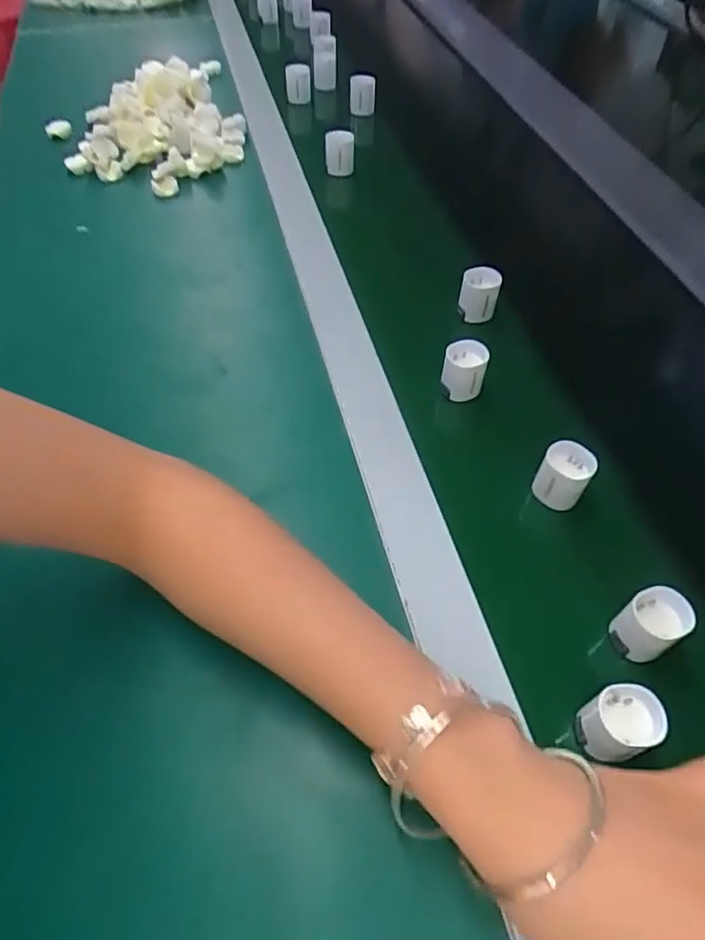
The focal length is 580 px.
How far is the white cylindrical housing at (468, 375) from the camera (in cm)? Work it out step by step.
Endpoints: (466, 339), (466, 402)
Actual size ≈ 4.8 cm
Size in the image = 402 - 339 = 63 px
Distance from the camera = focal length × actual size / size in the image = 580 × 4.8 / 63 = 44.2 cm
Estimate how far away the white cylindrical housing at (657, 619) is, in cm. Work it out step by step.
Endpoints: (616, 648), (684, 596)
Actual size ≈ 4.6 cm
Size in the image = √((684 - 616)² + (648 - 596)²) = 86 px
Distance from the camera = focal length × actual size / size in the image = 580 × 4.6 / 86 = 31.0 cm
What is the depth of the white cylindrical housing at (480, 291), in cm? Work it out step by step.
Endpoints: (480, 266), (480, 324)
Actual size ≈ 4.9 cm
Size in the image = 324 - 266 = 58 px
Distance from the camera = focal length × actual size / size in the image = 580 × 4.9 / 58 = 49.0 cm
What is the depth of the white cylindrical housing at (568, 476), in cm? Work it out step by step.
Endpoints: (582, 445), (543, 505)
Actual size ≈ 4.6 cm
Size in the image = √((582 - 543)² + (505 - 445)²) = 72 px
Distance from the camera = focal length × actual size / size in the image = 580 × 4.6 / 72 = 37.1 cm
